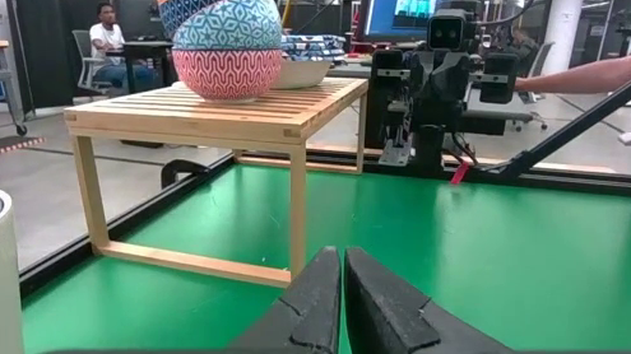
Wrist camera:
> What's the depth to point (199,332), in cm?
Close to 34.1 centimeters.
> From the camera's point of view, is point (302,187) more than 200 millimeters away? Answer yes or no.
Yes
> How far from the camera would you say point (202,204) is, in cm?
About 60.1 centimeters.
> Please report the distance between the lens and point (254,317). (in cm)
Somewhere near 36.2 centimeters.
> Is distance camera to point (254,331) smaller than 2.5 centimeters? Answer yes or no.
No
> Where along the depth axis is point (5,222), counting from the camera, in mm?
Approximately 234 millimeters.
